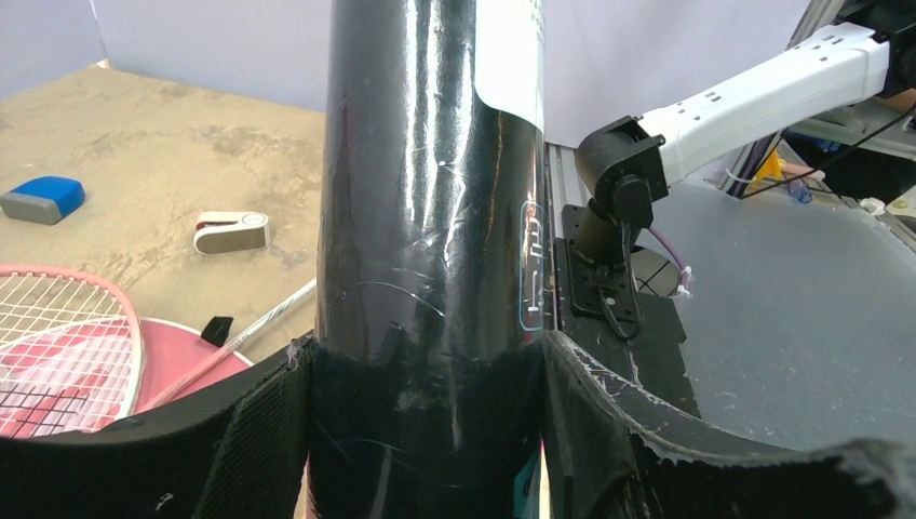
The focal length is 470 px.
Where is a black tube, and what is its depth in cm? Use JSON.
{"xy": [428, 388], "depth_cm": 10.3}
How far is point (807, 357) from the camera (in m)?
0.453
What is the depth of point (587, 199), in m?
0.643
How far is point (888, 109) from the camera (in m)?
1.045
